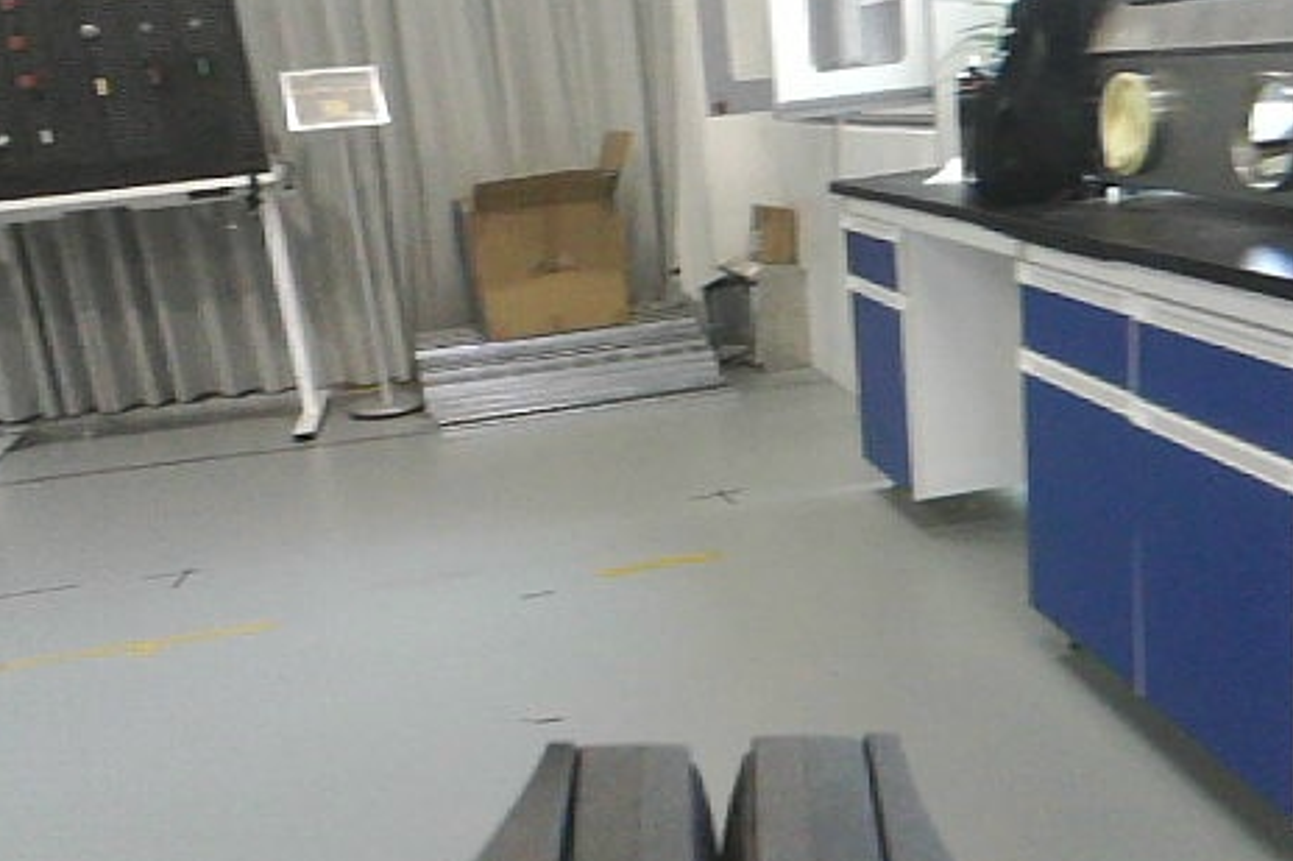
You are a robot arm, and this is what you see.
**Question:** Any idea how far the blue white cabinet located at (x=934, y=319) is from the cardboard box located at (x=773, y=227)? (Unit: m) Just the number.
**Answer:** 1.932

